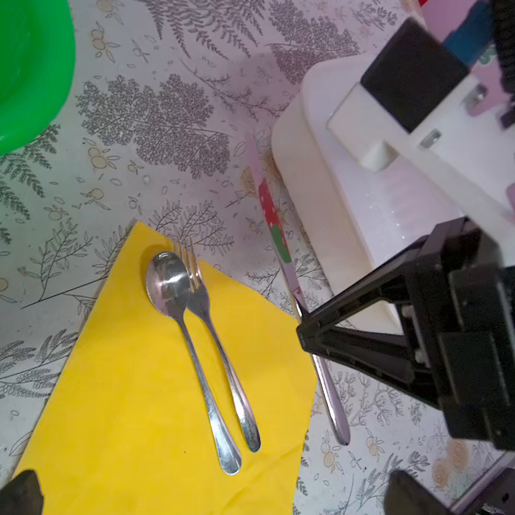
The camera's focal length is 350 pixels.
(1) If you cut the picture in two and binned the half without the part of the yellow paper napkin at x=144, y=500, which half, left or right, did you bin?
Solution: right
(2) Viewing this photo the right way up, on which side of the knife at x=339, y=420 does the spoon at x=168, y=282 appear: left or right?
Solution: left
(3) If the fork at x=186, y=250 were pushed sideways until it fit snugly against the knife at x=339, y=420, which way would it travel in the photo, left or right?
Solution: right
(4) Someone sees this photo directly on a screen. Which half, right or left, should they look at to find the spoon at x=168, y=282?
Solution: left
